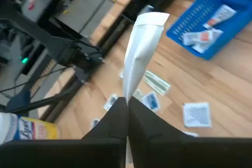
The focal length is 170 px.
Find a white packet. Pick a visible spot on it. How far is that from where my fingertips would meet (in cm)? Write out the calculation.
Where the fingertips would meet: pixel (127, 103), depth ≈ 10.9 cm
White packet: pixel (127, 93), depth ≈ 10.1 cm
Forward = object depth − fingertip depth = 10.1 − 10.9 = -0.8 cm
Right of the fingertips ≈ -0.1 cm
Down from the fingertips ≈ -0.7 cm
Distance = √(forward² + right² + down²) = √((-0.8)² + (-0.1)² + (-0.7)²) = 1.1 cm
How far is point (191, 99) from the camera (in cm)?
36.0
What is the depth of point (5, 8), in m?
0.520
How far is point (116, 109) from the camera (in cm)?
8.3
